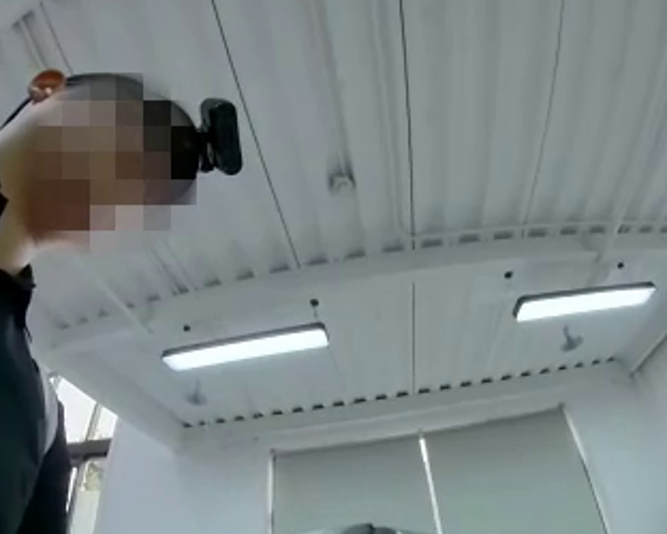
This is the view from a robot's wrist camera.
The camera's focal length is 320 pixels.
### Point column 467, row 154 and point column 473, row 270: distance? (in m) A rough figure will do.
Close to 0.7 meters.

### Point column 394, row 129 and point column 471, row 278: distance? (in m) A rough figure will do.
Close to 1.2 meters.

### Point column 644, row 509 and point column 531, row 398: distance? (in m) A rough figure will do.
Close to 1.8 meters.

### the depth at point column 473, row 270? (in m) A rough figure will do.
Its depth is about 1.9 meters.

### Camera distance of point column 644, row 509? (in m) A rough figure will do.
I'd estimate 1.7 meters.

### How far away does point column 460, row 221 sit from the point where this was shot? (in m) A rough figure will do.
Depth: 1.9 meters.

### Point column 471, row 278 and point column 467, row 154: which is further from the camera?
Point column 471, row 278 sits farther back.

